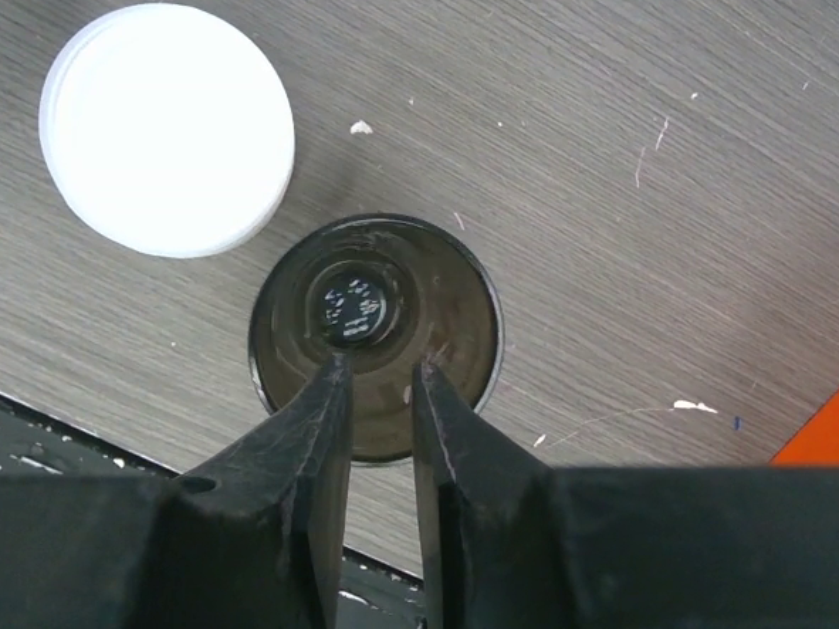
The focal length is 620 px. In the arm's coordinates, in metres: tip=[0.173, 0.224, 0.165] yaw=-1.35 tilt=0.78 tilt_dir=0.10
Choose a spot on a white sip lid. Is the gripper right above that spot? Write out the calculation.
White sip lid: pixel (168, 134)
Where the gripper would land: (361, 334)
Gap right in the picture ≈ -0.070 m
Gap up in the picture ≈ 0.072 m
Picture right, in the arm's axes = (cos(yaw), sin(yaw)) = (cos(-1.35), sin(-1.35)) = (0.219, -0.976)
Picture up, in the arm's axes = (-sin(yaw), cos(yaw)) = (0.976, 0.219)
Move = gap right * picture right + gap up * picture up = -0.070 * (0.219, -0.976) + 0.072 * (0.976, 0.219) = (0.055, 0.084) m
Goal = tip + move = (0.173, 0.224) + (0.055, 0.084) = (0.228, 0.308) m
Distance to move = sqrt(0.055^2 + 0.084^2) = 0.100 m
Lined up (within 0.02 m)? 0.100 >= 0.02, so no
